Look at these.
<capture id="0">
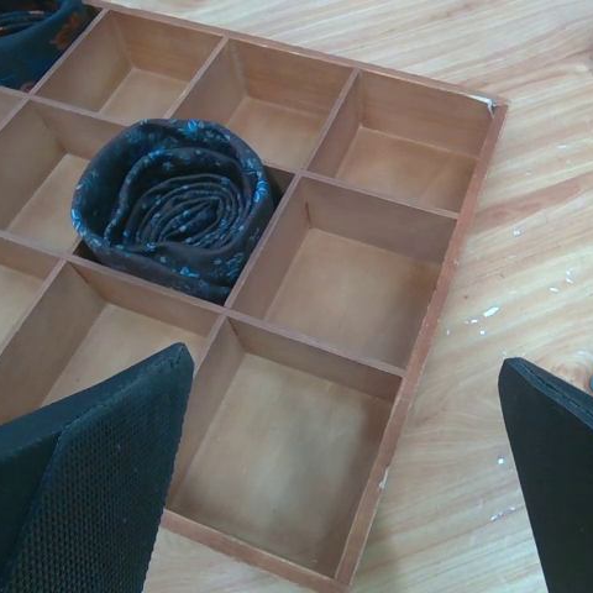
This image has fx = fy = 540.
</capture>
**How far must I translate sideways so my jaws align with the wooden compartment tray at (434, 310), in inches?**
Right by 1.5 inches.

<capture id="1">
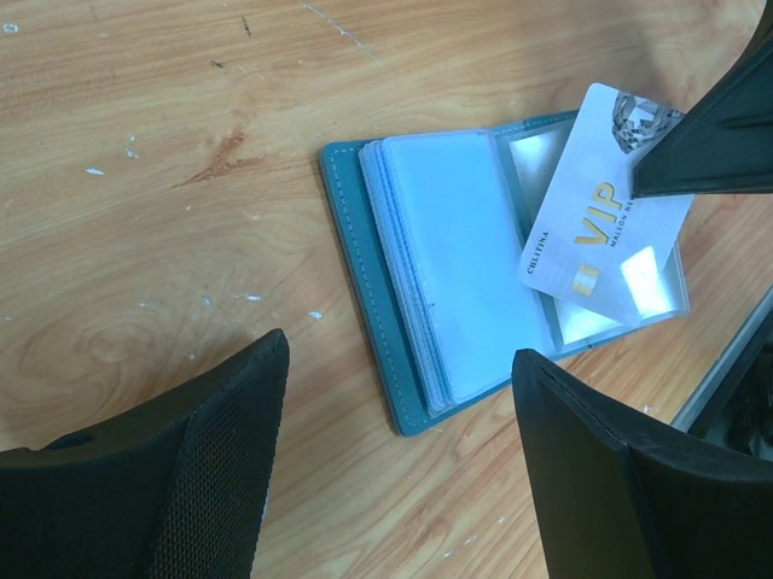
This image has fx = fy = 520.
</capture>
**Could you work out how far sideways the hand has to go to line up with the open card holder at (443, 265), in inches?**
Right by 0.5 inches.

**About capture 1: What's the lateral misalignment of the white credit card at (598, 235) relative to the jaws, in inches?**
Right by 3.0 inches.

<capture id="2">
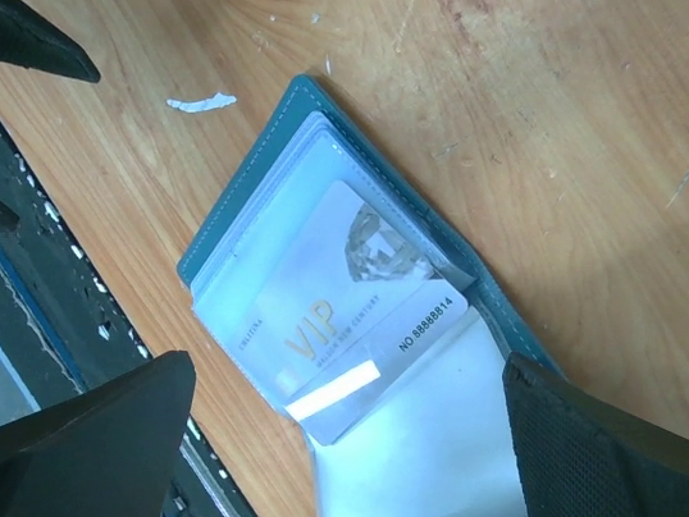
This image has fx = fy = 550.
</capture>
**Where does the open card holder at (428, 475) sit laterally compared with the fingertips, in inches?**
Right by 1.0 inches.

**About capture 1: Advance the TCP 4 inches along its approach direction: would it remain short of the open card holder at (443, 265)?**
No.

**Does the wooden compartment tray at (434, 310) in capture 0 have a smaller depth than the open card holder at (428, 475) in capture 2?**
No.

